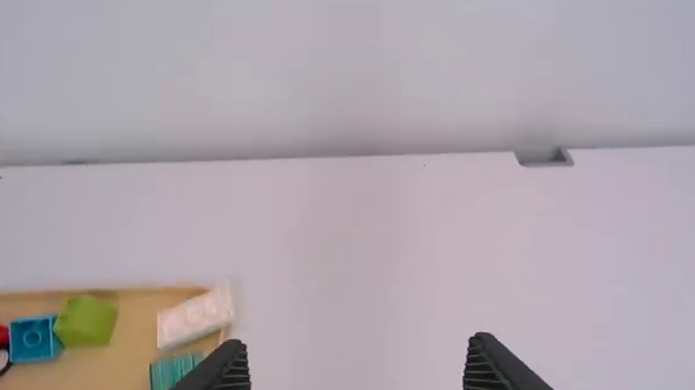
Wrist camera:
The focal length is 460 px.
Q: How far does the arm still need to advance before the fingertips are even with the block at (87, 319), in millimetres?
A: 212mm
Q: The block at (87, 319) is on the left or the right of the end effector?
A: left
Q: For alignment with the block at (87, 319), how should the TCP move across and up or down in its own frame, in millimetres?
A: left: 213mm / down: 176mm
